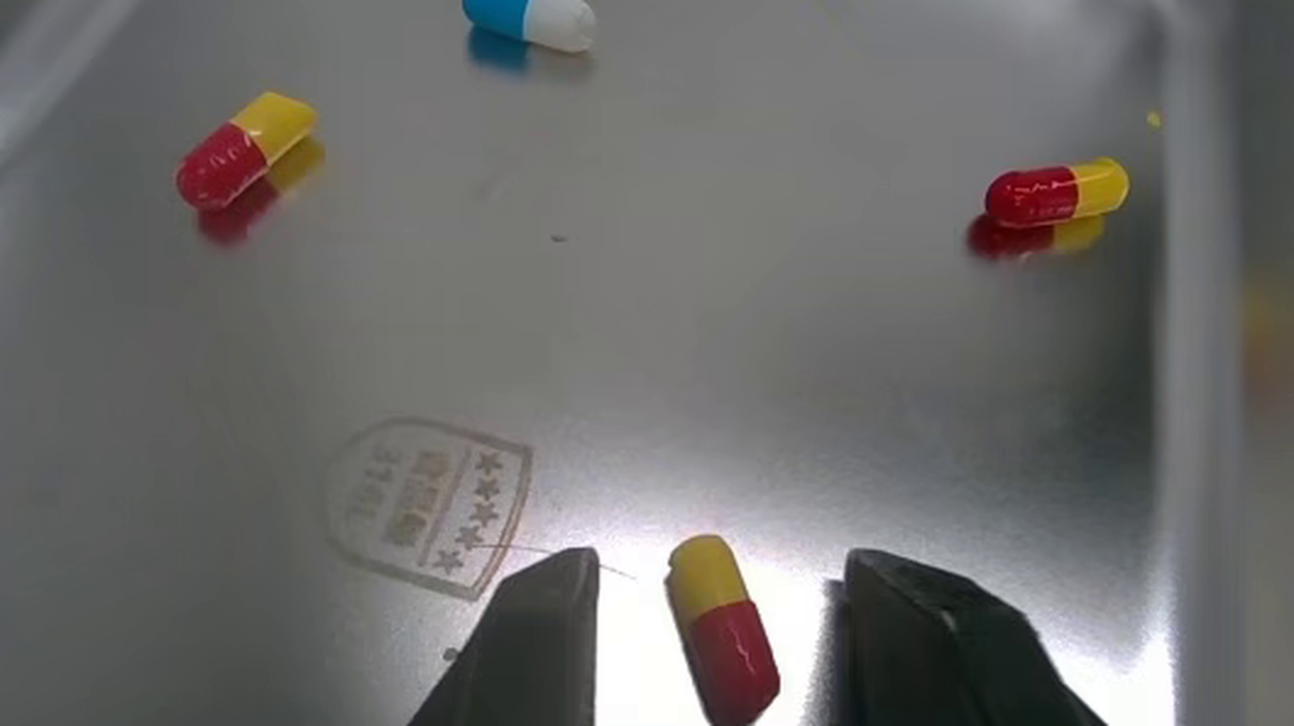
Query: I need the length of the red-yellow capsule at (732, 671).
Result: 2.0 cm
Query: Give me the direct distance from the red-yellow capsule at (732, 671) to the blue-white capsule at (522, 11).
a: 14.3 cm
b: 10.0 cm
c: 4.8 cm
d: 6.9 cm
Result: b: 10.0 cm
Query: I'm trying to figure out if the red-yellow capsule at (732, 671) or the blue-white capsule at (522, 11) is closer to the camera. Which?
a: the red-yellow capsule
b: the blue-white capsule
Result: a: the red-yellow capsule
